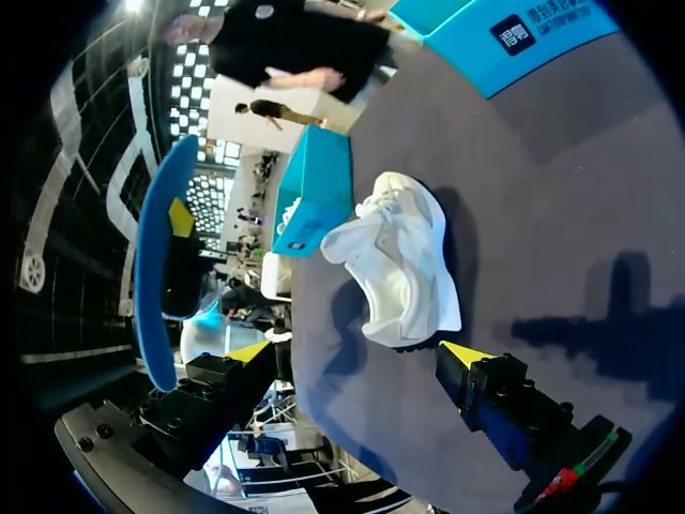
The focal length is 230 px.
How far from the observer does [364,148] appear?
0.55m

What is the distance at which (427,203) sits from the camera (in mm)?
310

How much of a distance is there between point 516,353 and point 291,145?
6.71 metres

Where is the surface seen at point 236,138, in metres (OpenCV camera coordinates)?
(-3.417, -3.503, 4.960)

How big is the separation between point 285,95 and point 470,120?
18.542ft

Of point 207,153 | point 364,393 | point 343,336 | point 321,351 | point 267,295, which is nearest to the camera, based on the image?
point 364,393

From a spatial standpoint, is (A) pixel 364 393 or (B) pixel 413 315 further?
(A) pixel 364 393

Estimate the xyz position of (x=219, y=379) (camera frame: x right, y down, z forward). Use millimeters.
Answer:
(-46, 39, 58)

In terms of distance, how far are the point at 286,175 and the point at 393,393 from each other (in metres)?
0.80

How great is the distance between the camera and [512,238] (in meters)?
0.22

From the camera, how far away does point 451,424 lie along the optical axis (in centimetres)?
24.1

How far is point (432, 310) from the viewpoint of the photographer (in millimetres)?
257

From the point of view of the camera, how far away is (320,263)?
0.71 metres

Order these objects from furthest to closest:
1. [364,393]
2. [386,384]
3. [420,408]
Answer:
[364,393], [386,384], [420,408]

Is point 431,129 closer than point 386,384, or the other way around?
point 431,129

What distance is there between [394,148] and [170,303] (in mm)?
487

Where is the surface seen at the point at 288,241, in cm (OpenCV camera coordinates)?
(-22.1, -7.0, 69.6)

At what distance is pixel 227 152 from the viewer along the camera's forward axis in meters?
5.93

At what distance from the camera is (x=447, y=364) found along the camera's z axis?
0.09 metres

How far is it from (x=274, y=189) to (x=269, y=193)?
66.3cm

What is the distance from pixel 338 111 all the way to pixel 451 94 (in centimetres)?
372.0

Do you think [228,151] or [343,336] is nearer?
[343,336]

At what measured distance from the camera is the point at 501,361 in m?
0.07
